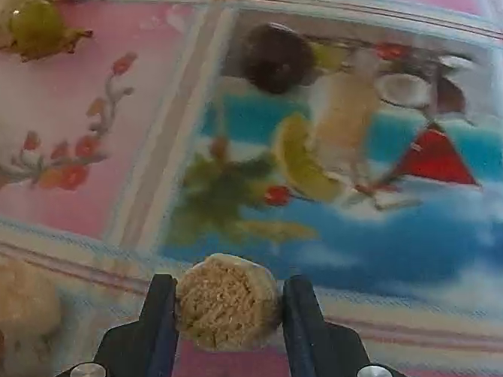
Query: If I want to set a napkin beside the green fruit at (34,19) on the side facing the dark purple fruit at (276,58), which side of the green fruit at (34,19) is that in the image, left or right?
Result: Right
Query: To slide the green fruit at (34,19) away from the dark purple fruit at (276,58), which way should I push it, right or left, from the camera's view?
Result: Left
